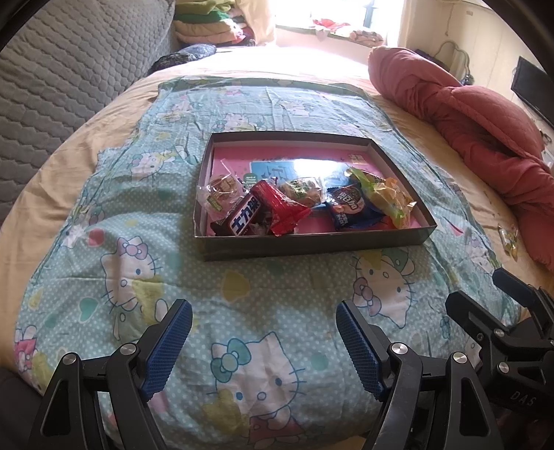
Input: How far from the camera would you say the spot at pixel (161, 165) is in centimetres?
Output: 31.6cm.
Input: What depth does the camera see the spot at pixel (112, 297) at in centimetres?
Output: 18.0cm.
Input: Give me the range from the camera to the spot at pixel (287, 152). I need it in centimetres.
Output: 37.5cm.
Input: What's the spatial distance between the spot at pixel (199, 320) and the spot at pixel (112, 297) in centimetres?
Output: 10.2cm.
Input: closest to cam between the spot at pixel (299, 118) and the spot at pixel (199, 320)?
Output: The spot at pixel (199, 320).
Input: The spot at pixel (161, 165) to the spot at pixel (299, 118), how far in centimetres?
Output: 32.0cm.
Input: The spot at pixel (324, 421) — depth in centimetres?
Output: 13.5cm.
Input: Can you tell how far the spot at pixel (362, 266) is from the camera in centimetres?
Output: 24.2cm.
